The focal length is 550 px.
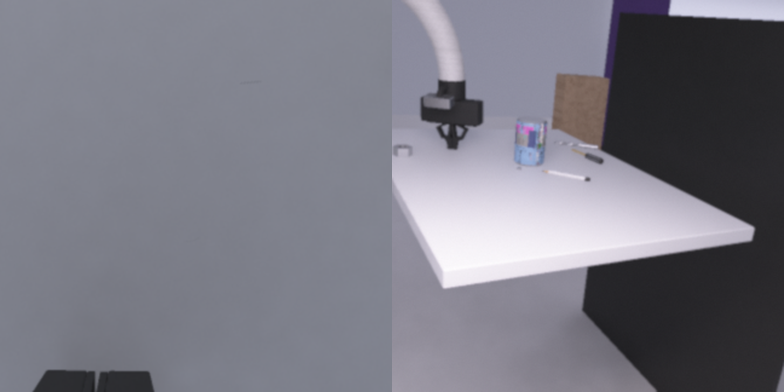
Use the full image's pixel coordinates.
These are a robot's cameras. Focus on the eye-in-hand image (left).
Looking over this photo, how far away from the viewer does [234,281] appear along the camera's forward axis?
124 millimetres

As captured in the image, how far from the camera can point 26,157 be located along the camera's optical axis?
0.12 meters

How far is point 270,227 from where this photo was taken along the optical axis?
0.12 metres

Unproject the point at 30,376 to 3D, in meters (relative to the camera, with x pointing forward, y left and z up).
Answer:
(0.124, 0.038, -0.042)

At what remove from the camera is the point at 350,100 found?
11.9 centimetres

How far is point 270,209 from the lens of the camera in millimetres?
122

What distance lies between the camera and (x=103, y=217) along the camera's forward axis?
120 mm

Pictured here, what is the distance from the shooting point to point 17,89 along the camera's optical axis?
0.377 feet

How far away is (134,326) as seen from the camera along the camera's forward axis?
0.406 feet

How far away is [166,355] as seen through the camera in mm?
125
